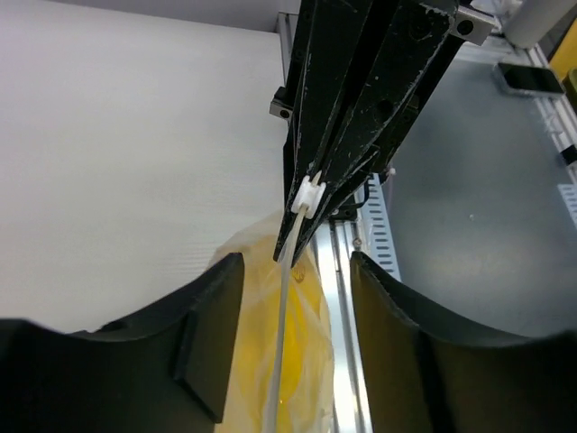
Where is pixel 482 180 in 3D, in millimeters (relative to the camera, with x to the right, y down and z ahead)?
(312, -60, 576)

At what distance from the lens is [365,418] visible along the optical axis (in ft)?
1.260

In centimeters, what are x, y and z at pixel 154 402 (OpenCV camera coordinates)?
(-2.6, 3.4, 6.5)

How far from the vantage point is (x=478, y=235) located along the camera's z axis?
1.725 feet

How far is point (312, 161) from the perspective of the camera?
0.158 m

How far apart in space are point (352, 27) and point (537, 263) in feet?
1.778

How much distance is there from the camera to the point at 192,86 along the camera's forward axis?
521 millimetres

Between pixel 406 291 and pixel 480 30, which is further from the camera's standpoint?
pixel 480 30

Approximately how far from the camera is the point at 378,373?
9.8cm

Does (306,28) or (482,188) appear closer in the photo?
(306,28)

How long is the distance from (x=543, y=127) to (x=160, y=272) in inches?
28.75

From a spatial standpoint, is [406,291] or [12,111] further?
[12,111]

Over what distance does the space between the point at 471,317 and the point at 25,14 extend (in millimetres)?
758

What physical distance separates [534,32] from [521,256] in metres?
0.549

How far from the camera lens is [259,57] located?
22.74 inches

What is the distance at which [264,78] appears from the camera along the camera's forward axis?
1.835ft

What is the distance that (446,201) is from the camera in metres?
0.539

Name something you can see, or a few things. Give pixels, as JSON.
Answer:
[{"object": "yellow food", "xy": [305, 361]}]
